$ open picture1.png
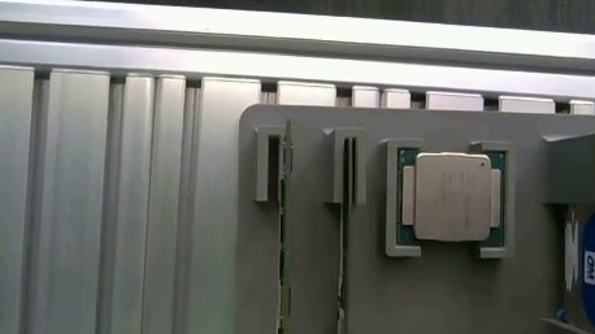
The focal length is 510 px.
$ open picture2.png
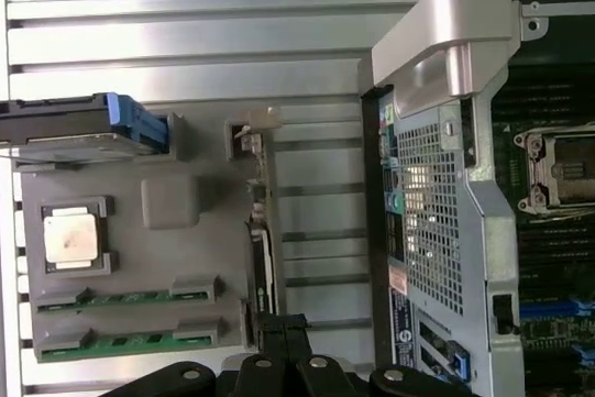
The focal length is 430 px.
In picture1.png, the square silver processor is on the right.
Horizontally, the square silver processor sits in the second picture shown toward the left.
